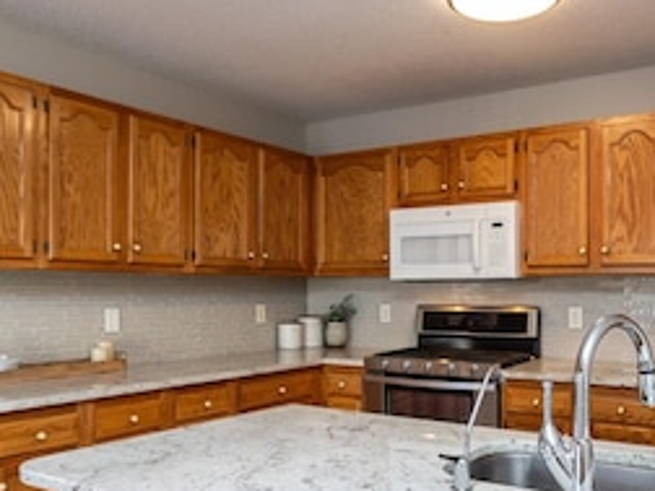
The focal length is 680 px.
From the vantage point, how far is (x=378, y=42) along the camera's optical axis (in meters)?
3.27

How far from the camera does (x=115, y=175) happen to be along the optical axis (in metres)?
3.34

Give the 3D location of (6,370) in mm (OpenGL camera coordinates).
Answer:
(-1295, -526, -2979)

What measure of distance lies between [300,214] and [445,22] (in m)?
1.69

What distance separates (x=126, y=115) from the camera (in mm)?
3405

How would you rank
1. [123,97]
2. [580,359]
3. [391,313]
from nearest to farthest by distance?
1. [580,359]
2. [123,97]
3. [391,313]

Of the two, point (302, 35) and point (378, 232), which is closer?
point (302, 35)

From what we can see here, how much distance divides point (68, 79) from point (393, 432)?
100 inches

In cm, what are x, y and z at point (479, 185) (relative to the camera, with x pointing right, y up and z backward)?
(85, 32, -367)

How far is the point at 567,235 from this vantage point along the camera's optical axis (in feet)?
11.0

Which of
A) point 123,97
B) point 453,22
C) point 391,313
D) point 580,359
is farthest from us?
point 391,313

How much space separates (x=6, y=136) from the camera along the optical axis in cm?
296

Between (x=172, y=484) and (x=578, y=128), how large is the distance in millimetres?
2747

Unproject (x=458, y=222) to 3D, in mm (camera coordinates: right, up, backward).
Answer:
(733, 121, -3666)

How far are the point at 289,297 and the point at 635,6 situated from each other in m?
2.85

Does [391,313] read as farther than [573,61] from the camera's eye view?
Yes

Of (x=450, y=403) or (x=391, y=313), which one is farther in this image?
(x=391, y=313)

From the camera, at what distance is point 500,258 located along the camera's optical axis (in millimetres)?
3497

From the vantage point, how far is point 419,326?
4170 mm

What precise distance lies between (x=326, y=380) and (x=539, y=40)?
2.15m

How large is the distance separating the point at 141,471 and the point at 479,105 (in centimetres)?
323

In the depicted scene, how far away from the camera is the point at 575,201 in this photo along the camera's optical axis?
3.33 m

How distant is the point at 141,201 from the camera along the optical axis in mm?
3442
